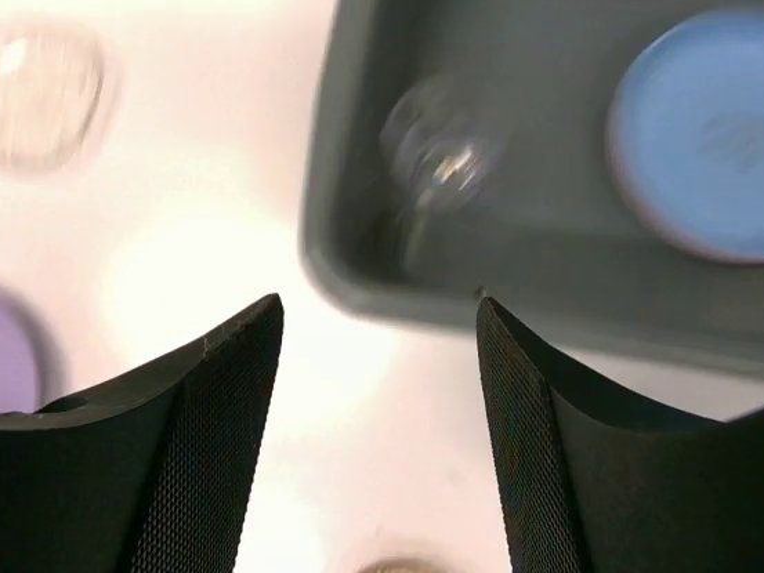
1. Hey, is the blue plate seen at (720, 124) within 0.7 metres of your fingertips right now? Answer in JSON.
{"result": true}
